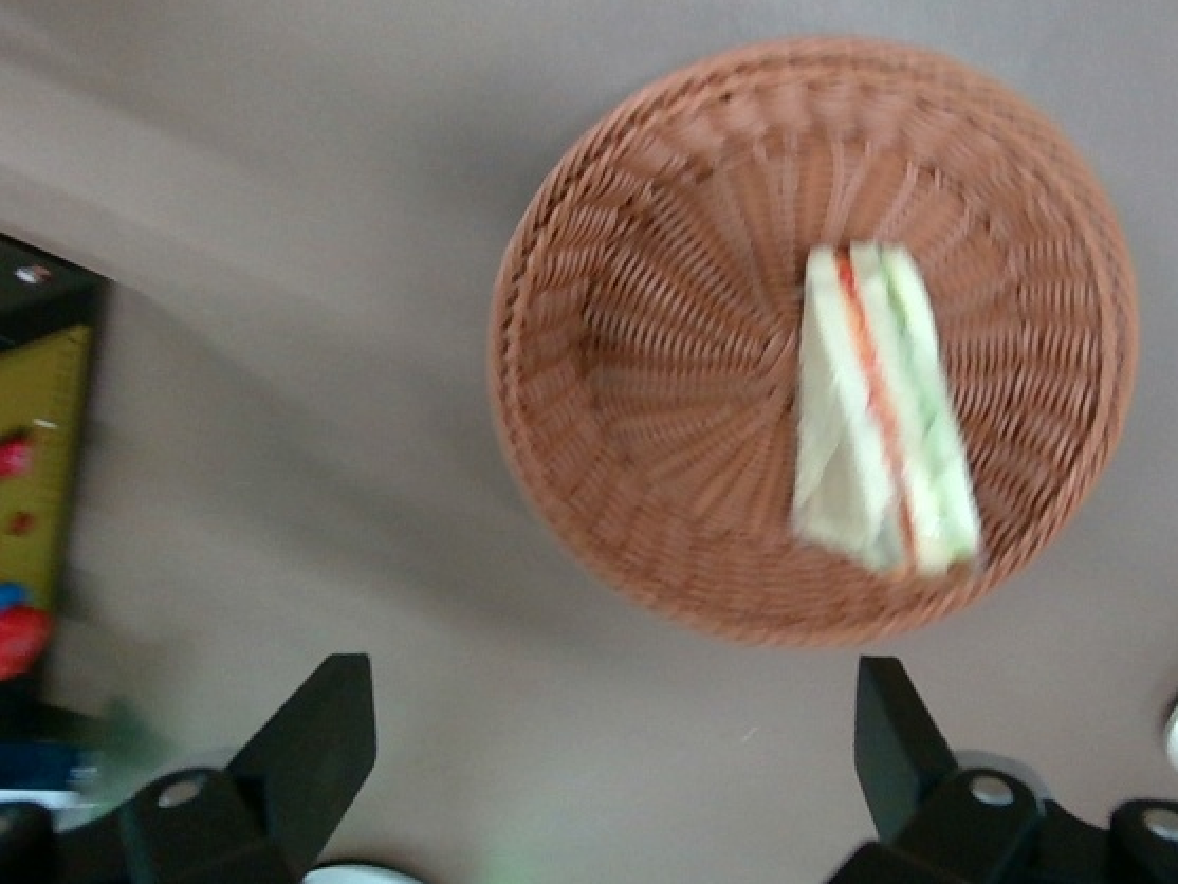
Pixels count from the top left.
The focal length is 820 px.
Q: Which way should I slide the picture under the crop box to centre the sandwich, right or left?
A: left
Q: Is a right pan the correct fix for the sandwich being off-centre?
A: yes
Q: If a gripper is opened to exactly fit the round reddish-brown wicker basket at <635, 352> and then used on the sandwich, would the opening be too wide or too narrow?
A: too wide
Q: At the same range, which of the sandwich or the round reddish-brown wicker basket at <635, 352> would return fewer points to a depth camera?
A: the sandwich
